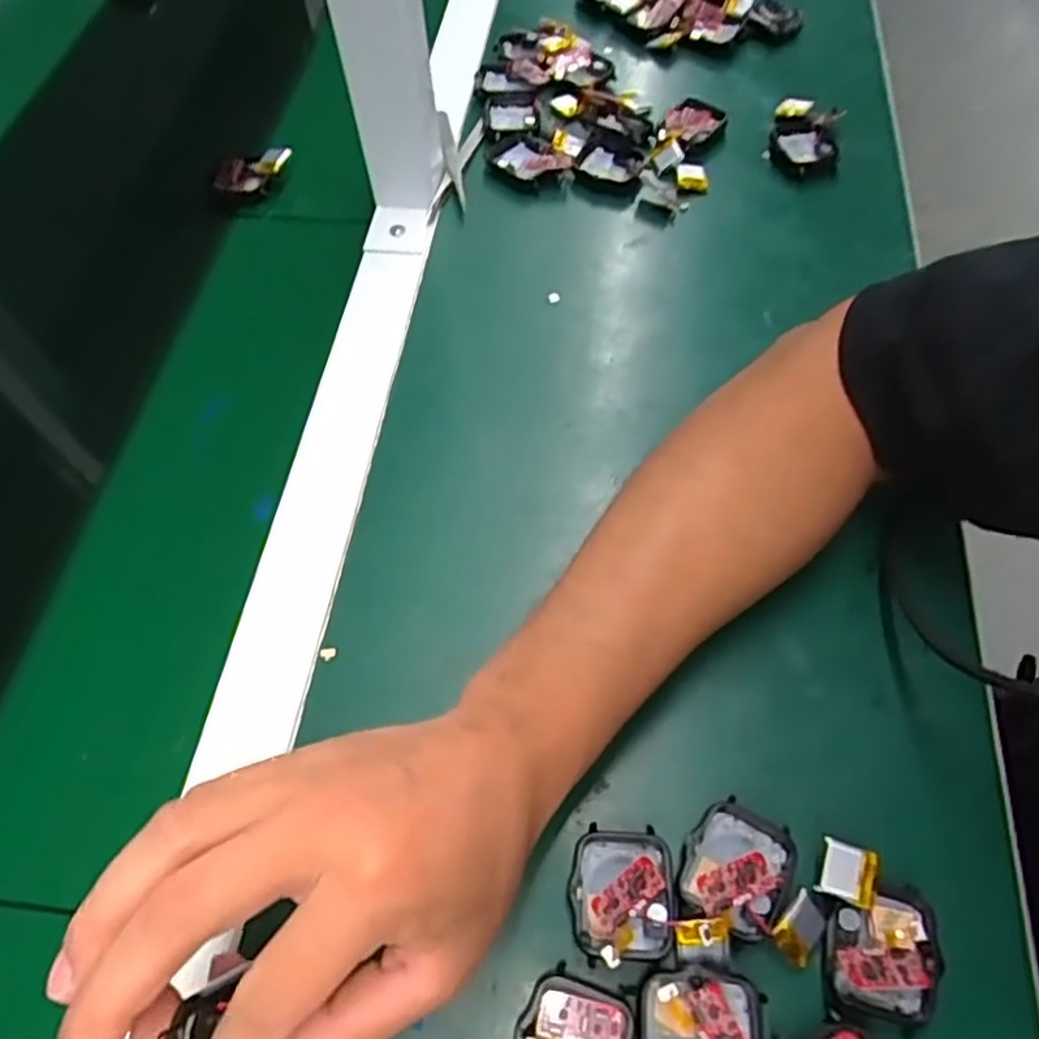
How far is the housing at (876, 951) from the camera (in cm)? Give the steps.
Opposite edges: (906, 887), (905, 1032)
Actual size ≈ 5.3 cm
Size in pixels = √((906 - 905)² + (1032 - 887)²) = 145 px
Focal length ≈ 760 px
Depth = focal length · actual size / size in pixels = 760 · 5.3 / 145 = 27.8 cm
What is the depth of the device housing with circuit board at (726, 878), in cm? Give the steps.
Opposite edges: (685, 838), (790, 899)
Actual size ≈ 4.6 cm
Size in pixels = √((790 - 685)² + (899 - 838)²) = 121 px
Depth = focal length · actual size / size in pixels = 760 · 4.6 / 121 = 28.9 cm
